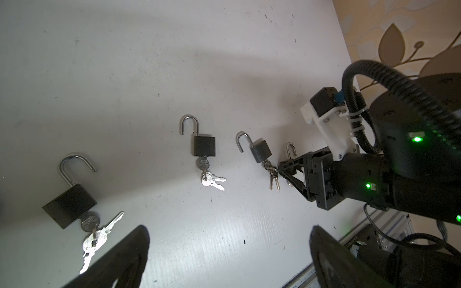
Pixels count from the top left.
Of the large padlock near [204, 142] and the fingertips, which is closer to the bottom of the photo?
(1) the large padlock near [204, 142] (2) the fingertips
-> 2
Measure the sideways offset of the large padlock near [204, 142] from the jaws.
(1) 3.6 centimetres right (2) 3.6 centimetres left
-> 2
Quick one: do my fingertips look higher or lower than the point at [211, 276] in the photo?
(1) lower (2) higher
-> 2
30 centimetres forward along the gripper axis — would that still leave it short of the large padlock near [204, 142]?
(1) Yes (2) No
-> 2
